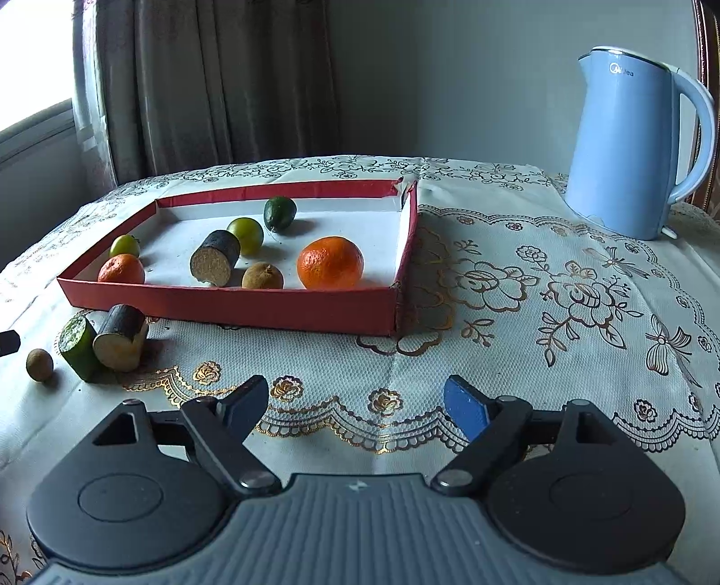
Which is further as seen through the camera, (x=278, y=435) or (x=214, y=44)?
(x=214, y=44)

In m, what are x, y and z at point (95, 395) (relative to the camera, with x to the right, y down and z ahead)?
(-0.169, 0.062, 0.163)

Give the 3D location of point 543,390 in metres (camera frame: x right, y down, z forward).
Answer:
(0.101, 0.049, 0.158)

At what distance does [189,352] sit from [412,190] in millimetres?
236

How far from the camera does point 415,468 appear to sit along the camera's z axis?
13.2cm

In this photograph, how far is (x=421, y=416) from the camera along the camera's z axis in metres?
0.153

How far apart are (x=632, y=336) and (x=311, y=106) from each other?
125.3cm

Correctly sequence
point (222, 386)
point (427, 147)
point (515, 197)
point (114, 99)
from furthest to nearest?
point (427, 147)
point (114, 99)
point (515, 197)
point (222, 386)

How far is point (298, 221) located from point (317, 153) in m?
1.014

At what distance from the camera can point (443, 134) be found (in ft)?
3.180

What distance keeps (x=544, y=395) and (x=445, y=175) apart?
0.373m

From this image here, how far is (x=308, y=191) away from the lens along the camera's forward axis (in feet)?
1.118

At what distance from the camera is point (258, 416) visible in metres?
0.116

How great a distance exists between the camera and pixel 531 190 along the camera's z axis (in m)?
0.403

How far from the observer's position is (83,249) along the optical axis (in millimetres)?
349

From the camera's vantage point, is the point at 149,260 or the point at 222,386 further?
the point at 149,260

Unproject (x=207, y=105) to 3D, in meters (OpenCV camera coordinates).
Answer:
(-0.412, -0.534, 0.752)

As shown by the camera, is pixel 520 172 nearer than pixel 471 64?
Yes

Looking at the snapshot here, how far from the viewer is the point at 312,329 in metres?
0.201

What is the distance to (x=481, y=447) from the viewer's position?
66 millimetres

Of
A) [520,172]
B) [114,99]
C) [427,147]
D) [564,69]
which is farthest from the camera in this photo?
[427,147]

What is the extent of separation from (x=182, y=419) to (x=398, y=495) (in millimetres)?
62
